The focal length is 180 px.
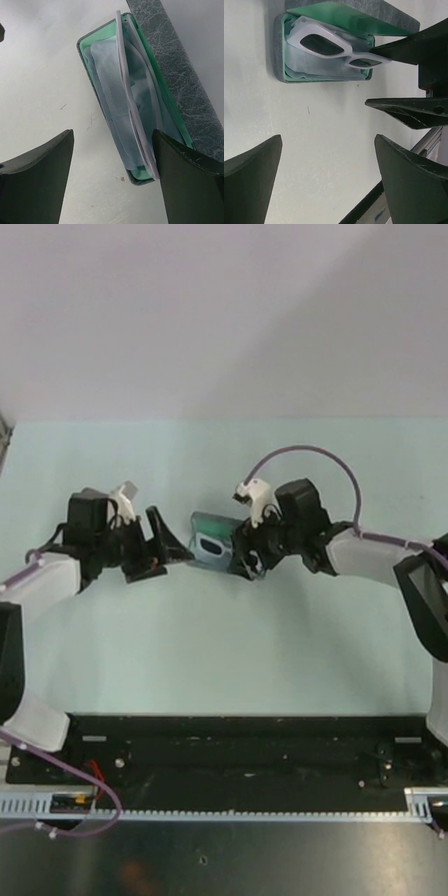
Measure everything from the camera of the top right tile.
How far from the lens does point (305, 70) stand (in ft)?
0.680

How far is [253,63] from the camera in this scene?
17.0 cm

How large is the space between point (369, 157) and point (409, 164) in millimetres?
300

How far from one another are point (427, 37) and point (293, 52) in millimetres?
153

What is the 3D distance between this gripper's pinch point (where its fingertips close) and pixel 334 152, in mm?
145

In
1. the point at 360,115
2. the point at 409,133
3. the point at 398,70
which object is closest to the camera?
the point at 360,115

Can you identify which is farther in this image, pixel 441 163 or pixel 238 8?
pixel 441 163

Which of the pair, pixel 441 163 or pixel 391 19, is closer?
pixel 391 19

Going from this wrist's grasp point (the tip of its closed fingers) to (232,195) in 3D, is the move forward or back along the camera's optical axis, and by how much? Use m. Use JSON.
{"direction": "back", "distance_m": 0.076}

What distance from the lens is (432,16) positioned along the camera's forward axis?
47.5 centimetres

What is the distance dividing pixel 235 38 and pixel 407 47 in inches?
7.55

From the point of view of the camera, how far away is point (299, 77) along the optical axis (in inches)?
7.83

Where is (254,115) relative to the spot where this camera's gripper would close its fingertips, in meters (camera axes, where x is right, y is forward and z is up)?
(-0.076, 0.032, 0.016)

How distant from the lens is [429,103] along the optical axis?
196 millimetres

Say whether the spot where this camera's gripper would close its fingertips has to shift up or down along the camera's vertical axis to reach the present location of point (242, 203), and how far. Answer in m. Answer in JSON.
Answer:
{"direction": "down", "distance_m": 0.023}

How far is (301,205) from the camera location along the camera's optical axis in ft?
0.848

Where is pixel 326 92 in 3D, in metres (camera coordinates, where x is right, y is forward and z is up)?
(-0.013, 0.250, 0.026)

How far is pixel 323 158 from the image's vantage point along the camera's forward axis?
0.270 meters

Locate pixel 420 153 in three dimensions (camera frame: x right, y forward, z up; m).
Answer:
(0.289, 0.628, -0.141)

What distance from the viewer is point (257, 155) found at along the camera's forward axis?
9.9 centimetres

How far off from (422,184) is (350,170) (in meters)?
0.269

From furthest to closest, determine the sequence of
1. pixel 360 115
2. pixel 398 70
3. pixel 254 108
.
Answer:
pixel 398 70
pixel 360 115
pixel 254 108

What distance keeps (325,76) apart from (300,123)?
0.067m

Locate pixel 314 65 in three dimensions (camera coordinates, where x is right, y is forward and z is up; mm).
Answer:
(-25, 215, 55)

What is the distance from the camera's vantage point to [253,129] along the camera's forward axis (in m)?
0.184

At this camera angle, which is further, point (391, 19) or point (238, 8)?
point (391, 19)

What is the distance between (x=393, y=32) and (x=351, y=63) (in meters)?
0.061
